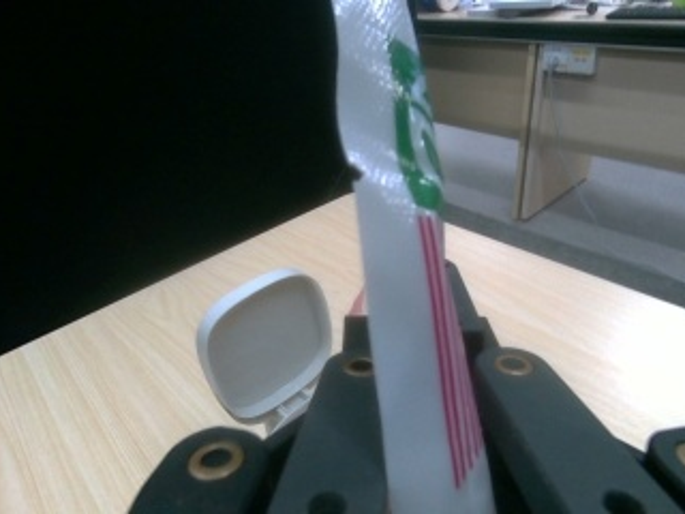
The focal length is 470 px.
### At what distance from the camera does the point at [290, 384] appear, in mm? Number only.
274

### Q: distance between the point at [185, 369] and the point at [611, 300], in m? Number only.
0.431

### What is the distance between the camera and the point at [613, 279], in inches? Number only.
59.6

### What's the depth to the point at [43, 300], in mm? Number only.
727

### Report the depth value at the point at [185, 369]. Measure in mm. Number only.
449

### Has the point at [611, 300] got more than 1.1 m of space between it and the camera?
no

